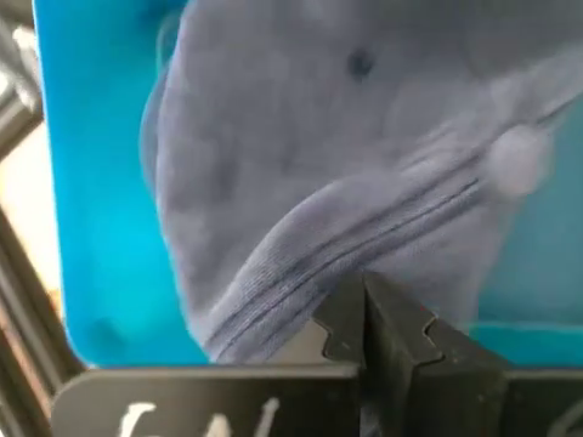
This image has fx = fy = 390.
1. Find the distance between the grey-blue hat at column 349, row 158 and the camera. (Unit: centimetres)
14.0 cm.
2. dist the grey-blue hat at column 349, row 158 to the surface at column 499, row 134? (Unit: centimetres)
5.1 cm.
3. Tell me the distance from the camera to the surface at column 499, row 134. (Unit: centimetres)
12.6 cm.
